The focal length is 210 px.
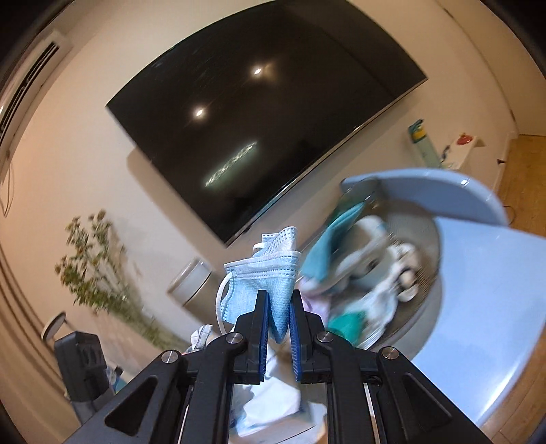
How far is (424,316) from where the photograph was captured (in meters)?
0.181

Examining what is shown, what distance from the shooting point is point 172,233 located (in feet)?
1.786

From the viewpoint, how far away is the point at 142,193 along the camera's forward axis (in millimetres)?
505

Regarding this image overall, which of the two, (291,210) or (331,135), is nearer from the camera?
(331,135)

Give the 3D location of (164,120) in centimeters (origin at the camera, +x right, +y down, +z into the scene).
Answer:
(-26.6, -29.4, 39.2)

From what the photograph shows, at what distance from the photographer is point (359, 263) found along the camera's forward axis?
0.213 metres

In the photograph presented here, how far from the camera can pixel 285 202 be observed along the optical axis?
0.579 meters

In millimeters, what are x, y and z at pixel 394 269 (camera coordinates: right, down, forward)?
(149, 34, 230)

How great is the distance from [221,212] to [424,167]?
2.508ft

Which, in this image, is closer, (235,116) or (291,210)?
(235,116)

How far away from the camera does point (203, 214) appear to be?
45.3 cm

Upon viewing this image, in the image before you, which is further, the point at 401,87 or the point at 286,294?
the point at 401,87

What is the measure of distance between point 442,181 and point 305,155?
31.3cm

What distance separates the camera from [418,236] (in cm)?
25.0

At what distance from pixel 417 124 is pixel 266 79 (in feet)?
1.649

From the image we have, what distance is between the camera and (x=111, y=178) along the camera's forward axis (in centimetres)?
47.4

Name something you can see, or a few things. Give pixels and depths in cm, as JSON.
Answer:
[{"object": "blue face mask", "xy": [269, 287], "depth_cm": 12.5}]

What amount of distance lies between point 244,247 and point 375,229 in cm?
41.9
